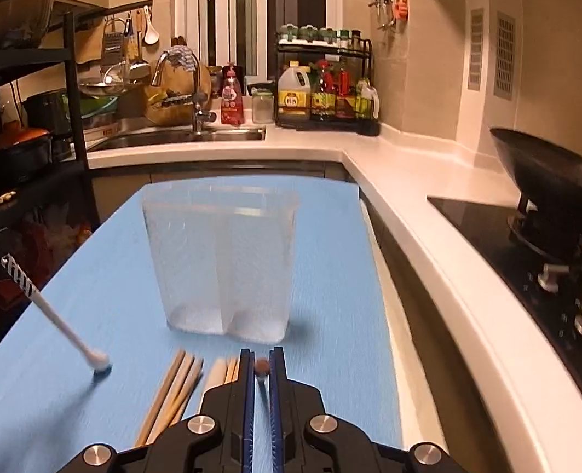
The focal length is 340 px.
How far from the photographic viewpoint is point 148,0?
116.0 centimetres

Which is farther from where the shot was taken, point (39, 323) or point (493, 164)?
point (493, 164)

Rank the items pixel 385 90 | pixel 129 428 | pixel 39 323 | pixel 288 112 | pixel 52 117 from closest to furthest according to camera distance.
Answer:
pixel 129 428 → pixel 39 323 → pixel 52 117 → pixel 385 90 → pixel 288 112

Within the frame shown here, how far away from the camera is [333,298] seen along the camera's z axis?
0.426 meters

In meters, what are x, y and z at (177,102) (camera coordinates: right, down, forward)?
(-0.450, -0.564, 1.256)

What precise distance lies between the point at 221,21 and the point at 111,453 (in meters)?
1.715

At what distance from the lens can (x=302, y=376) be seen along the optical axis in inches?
12.26

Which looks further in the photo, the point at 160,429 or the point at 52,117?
the point at 52,117

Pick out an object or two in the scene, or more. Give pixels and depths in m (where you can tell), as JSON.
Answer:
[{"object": "blue mat", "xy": [332, 385], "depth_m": 0.301}, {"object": "clear plastic holder", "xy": [220, 259]}, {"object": "black-striped handle", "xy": [58, 325]}, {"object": "single wooden chopstick", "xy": [261, 369]}]

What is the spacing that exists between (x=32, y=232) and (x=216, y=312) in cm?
74.4

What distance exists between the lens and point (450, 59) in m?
0.945

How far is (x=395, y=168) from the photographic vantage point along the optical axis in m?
0.835

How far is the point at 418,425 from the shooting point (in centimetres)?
25.9

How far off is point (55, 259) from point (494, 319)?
1114 millimetres

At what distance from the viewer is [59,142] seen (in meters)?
0.878

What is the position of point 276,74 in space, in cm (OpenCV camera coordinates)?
(-5.0, -70.8, 134.1)

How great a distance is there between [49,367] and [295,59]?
1.390 m

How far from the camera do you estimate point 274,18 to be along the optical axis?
1.349 meters
